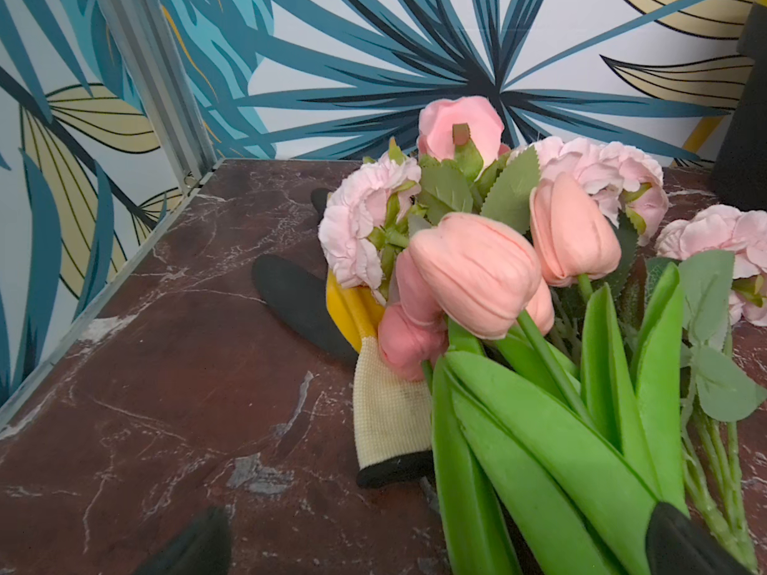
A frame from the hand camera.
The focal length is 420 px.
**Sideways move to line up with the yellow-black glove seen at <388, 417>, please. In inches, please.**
left 0.9in

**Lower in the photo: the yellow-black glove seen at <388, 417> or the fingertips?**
the fingertips

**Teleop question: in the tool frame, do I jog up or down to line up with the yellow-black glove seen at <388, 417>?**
down

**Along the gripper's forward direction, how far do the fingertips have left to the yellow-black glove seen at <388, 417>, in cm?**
8.8cm

